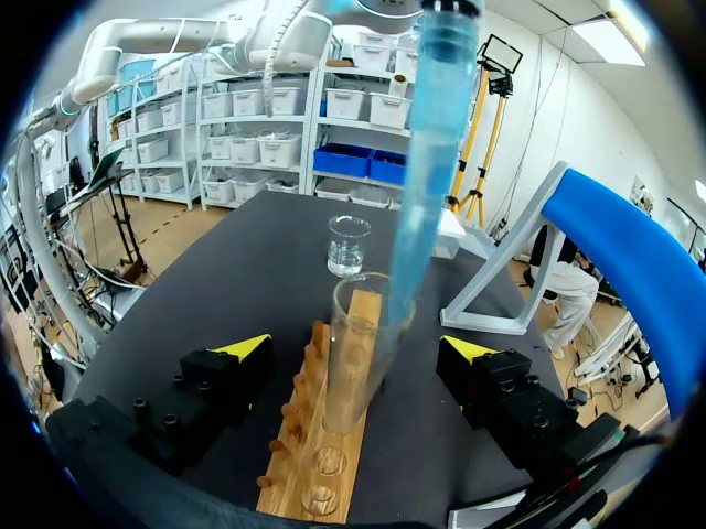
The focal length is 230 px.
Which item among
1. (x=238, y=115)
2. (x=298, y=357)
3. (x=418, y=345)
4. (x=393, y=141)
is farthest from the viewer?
(x=393, y=141)

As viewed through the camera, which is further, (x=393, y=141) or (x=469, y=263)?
(x=393, y=141)

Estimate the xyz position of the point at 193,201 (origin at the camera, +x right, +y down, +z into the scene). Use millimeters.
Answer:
(-1949, -668, 2209)

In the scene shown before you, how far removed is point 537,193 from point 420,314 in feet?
0.773

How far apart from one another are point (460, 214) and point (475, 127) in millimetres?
1000

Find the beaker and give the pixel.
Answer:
(348, 246)

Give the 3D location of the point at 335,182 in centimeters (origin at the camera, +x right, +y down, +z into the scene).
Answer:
(-20.0, -68.8, 205.7)

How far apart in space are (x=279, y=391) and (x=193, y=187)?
2.792 m

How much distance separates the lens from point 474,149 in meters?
1.852

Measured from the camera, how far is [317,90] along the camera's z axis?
54.04 inches

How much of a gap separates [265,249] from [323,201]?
279mm

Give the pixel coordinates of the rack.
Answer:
[321,464]

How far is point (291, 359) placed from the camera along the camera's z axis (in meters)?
0.244

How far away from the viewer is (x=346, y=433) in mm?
118

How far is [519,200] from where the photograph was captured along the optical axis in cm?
206.2

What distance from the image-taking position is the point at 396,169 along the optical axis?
1.574 m

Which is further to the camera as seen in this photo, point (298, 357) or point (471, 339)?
point (471, 339)

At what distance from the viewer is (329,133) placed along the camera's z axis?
2.036 meters

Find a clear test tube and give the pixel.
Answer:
[359, 353]

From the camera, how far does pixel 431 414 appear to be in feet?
0.667
